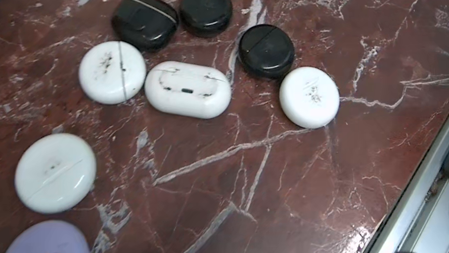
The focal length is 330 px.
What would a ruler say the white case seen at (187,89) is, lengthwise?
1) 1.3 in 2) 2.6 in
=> 2
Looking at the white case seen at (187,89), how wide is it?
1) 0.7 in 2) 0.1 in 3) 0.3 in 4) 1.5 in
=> 4
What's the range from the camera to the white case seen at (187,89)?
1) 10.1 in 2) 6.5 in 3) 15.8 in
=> 1
